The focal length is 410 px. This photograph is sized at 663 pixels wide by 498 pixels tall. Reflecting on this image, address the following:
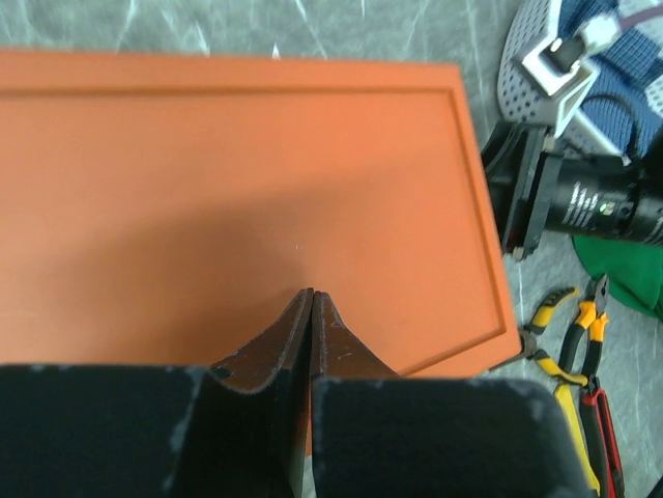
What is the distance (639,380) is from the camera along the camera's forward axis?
536 millimetres

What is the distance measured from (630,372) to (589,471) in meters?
0.156

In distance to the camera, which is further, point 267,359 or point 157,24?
point 157,24

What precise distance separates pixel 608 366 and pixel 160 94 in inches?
23.03

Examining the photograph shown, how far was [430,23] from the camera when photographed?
42.3 cm

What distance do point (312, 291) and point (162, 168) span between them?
7.0 cm

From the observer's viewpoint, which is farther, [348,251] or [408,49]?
[408,49]

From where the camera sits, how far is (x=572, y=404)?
1.495ft

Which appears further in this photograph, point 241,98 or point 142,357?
point 241,98

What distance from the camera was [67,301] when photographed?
0.424 ft

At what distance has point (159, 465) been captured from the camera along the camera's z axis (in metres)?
0.029

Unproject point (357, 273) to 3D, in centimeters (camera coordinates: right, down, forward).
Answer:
(1.2, 1.0, 18.1)

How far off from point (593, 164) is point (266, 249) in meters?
0.251

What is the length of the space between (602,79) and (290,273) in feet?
1.709

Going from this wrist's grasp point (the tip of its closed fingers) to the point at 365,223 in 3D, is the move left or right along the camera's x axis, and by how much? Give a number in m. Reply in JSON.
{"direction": "right", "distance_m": 0.022}

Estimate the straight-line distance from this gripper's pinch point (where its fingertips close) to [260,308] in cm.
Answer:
2.3

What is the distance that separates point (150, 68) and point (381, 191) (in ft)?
0.352

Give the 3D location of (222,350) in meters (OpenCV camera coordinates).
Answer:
(-0.040, 0.036, 0.149)

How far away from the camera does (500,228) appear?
0.288m

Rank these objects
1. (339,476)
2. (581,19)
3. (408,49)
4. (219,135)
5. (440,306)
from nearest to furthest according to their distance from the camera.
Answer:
(339,476), (219,135), (440,306), (408,49), (581,19)

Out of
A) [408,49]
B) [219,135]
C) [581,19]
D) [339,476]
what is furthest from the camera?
[581,19]

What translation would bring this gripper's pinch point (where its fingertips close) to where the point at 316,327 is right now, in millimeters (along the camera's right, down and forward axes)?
(2, 2, -44)

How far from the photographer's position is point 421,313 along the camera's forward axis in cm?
19.5

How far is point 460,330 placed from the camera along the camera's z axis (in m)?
0.206

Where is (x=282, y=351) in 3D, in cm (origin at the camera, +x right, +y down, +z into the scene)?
(-1.0, 2.2, 8.8)

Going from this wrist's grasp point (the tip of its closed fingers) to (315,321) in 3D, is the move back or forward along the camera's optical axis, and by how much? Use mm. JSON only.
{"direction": "back", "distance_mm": 39}

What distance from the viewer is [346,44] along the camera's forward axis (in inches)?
14.56
